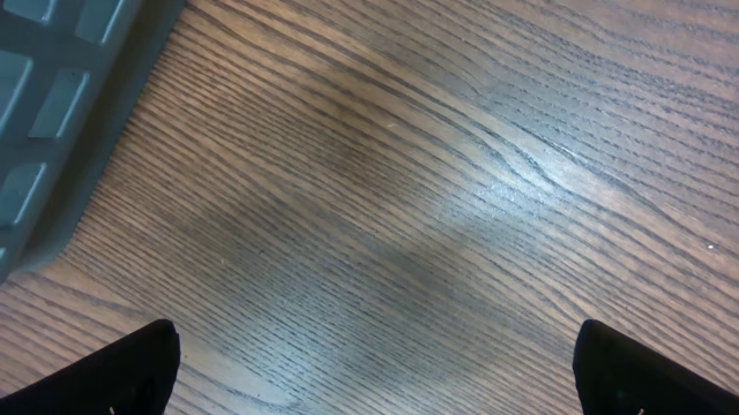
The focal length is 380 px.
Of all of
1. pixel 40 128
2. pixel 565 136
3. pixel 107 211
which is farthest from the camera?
pixel 107 211

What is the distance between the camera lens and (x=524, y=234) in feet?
0.544

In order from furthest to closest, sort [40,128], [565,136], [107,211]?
[107,211], [565,136], [40,128]

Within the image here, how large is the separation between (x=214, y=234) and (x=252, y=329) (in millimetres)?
50

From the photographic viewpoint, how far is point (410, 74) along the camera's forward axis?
163 millimetres

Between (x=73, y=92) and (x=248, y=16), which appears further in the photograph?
(x=248, y=16)

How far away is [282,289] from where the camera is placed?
0.588ft

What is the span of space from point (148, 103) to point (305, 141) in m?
0.078

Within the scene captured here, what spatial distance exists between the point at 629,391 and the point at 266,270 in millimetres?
148

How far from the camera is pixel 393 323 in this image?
176 millimetres

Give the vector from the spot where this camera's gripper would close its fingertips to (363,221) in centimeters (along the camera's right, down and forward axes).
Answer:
(-0.3, -2.8, 7.7)

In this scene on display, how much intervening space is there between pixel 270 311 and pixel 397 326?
0.062 meters

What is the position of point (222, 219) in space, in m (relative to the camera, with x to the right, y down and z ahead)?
(-0.071, 0.005, 0.178)

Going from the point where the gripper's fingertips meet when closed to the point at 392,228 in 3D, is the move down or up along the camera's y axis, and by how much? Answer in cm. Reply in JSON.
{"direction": "up", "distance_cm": 2.4}

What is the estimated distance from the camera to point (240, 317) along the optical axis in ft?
0.601

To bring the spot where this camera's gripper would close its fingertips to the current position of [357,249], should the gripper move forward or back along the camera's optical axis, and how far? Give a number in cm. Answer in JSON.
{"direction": "forward", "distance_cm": 7.8}

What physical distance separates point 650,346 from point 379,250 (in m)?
0.129

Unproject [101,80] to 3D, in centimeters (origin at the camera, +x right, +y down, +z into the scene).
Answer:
(-9.7, -4.6, 13.2)

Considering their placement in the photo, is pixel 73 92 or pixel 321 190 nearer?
pixel 73 92

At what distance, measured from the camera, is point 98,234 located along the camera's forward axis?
0.610ft

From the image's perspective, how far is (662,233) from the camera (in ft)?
0.525

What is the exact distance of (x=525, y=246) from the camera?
166 mm

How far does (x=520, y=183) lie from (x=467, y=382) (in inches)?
3.76

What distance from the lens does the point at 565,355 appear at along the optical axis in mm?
170

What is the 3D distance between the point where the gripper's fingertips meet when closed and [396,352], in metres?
0.090

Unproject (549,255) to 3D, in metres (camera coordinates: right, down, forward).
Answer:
(0.079, 0.021, 0.166)

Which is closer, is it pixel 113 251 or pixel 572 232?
pixel 572 232
